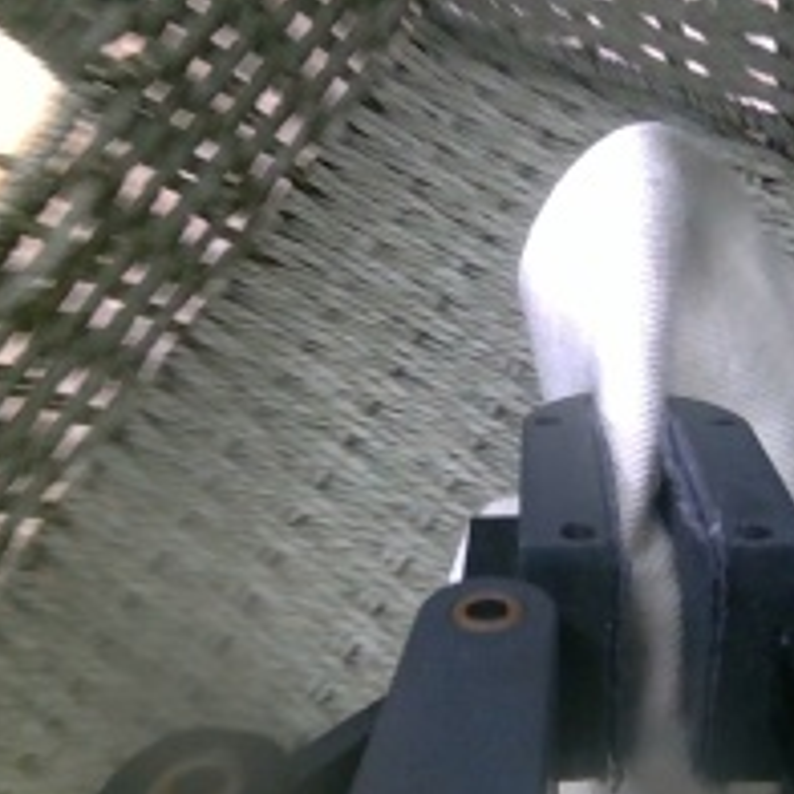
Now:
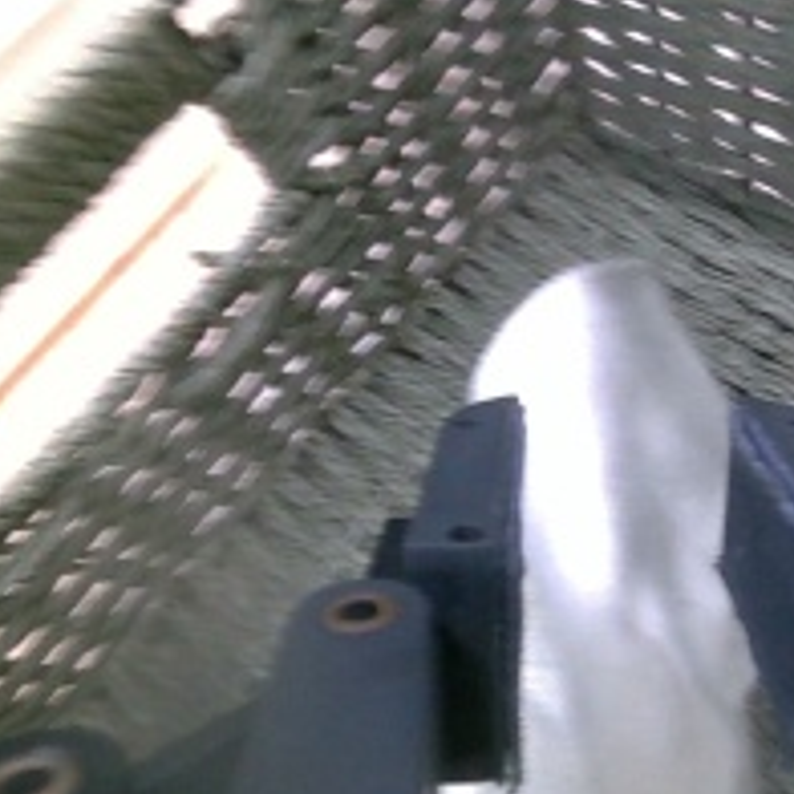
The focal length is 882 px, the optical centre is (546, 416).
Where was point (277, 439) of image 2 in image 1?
[131, 354]
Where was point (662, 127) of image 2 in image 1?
[500, 1]
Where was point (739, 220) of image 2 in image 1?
[585, 91]
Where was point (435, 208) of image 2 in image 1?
[267, 103]
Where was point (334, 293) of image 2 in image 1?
[164, 197]
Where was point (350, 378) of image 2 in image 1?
[206, 288]
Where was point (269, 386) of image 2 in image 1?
[108, 298]
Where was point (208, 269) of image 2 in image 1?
[2, 171]
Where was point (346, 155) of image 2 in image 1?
[142, 44]
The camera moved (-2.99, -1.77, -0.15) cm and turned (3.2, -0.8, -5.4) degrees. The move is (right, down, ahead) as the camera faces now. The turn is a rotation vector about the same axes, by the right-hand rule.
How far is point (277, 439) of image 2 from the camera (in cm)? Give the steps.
In image 1: (131, 354)
Lens distortion: small
Without the rotation = (131, 354) rotated by (-3.2, 0.8, 5.4) degrees = (153, 366)
Parallax in x = 153 - 277 = -124 px
Pixels from centre = 153 - 546 = -393 px
Depth = (focal length * move right - pixels from centre * move ahead) / parallax = (882 * (-2.99) - (-393) * (-0.15)) / (-124) = (-2637.18 - 58.95) / (-124) = -2696.13 / (-124) = 21.7 cm
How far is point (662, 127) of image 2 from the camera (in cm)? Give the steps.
In image 1: (500, 1)
Lens distortion: small
Without the rotation = (500, 1) rotated by (-3.2, 0.8, 5.4) degrees = (549, 58)
Parallax in x = 549 - 662 = -113 px
Pixels from centre = 549 - 546 = 3 px
Depth = (focal length * move right - pixels from centre * move ahead) / parallax = (882 * (-2.99) - 3 * (-0.15)) / (-113) = (-2637.18 - (-0.45)) / (-113) = -2636.73 / (-113) = 23.3 cm
